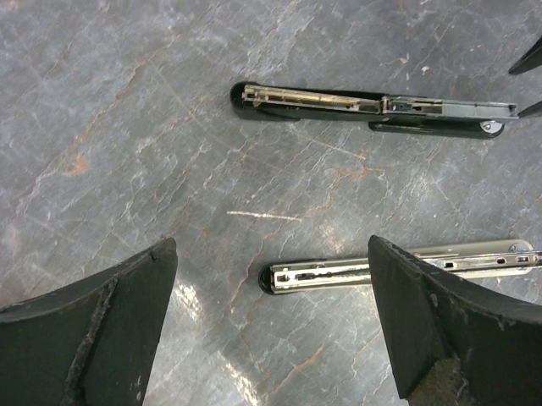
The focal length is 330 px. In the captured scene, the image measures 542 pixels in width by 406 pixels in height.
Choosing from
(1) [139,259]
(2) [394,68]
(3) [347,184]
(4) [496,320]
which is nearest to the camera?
(4) [496,320]

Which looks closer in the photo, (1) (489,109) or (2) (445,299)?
(2) (445,299)

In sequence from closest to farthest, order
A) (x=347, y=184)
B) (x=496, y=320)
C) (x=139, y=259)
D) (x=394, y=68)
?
1. (x=496, y=320)
2. (x=139, y=259)
3. (x=347, y=184)
4. (x=394, y=68)

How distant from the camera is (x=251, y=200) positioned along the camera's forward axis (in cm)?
30.4

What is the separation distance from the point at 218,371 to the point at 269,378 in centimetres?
4.5

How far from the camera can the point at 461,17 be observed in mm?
363

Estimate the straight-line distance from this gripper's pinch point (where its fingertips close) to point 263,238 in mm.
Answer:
155

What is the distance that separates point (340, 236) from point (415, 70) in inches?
7.64

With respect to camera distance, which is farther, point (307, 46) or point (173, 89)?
point (307, 46)

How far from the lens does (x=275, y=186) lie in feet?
1.015

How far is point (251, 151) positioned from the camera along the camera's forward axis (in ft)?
1.012

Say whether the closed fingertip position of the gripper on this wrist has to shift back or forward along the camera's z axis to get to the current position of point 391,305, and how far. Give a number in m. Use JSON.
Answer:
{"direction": "back", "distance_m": 0.030}

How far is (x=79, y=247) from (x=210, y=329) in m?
0.131

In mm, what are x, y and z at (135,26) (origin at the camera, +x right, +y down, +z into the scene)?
(-129, -162, 301)

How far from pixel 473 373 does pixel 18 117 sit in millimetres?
350

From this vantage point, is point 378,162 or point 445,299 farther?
point 378,162

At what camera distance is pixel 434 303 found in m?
0.088

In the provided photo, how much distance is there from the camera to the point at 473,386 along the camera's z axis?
0.072 metres

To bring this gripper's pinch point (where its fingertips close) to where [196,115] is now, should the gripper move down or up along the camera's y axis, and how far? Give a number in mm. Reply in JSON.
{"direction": "up", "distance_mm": 100}

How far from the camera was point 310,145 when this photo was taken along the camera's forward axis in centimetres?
31.9

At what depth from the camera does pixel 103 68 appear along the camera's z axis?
11.54 inches

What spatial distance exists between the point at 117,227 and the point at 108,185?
0.122ft

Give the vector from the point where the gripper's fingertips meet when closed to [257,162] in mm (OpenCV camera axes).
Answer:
(-15, -57, 160)

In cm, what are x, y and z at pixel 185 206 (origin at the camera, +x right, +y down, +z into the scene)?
(-8.1, 0.3, 29.4)

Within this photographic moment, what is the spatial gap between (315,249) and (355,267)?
0.040 m

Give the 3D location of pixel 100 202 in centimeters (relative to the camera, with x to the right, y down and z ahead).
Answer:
(-15.0, -0.1, 28.2)

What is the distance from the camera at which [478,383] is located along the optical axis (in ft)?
0.231
